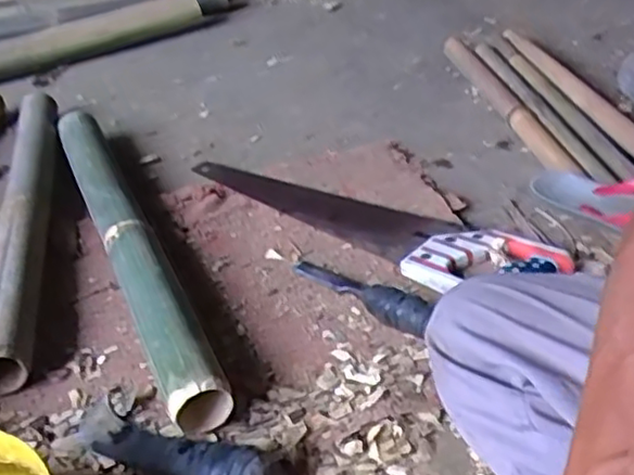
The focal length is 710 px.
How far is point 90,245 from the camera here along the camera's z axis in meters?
0.861

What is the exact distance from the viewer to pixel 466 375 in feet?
1.434

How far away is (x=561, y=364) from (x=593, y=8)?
3.418ft

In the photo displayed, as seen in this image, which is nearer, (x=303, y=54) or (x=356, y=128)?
(x=356, y=128)

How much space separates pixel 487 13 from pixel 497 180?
523mm

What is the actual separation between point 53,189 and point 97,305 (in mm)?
220

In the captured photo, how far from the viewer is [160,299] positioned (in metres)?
0.677

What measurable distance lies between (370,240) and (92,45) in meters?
0.884

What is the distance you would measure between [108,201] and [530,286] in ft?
1.821

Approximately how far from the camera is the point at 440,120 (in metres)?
1.019

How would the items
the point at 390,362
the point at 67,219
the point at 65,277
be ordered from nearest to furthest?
the point at 390,362 < the point at 65,277 < the point at 67,219

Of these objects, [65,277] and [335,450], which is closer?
[335,450]

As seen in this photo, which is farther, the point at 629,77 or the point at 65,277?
the point at 629,77

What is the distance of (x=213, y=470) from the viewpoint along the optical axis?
1.792 feet

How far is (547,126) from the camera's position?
92.0cm

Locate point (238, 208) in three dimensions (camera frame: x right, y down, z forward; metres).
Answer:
(-0.096, -0.035, 0.870)

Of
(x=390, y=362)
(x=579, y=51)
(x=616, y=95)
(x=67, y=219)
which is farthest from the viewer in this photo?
(x=579, y=51)

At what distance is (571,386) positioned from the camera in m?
0.409

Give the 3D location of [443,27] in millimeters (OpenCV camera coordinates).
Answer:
(226, -374, 1261)

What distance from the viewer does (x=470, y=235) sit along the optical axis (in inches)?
30.10

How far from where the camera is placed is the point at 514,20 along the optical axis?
1.226 meters

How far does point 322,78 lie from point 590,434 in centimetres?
92.2

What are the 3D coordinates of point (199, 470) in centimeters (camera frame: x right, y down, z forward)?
(-9.1, 18.1, 55.2)
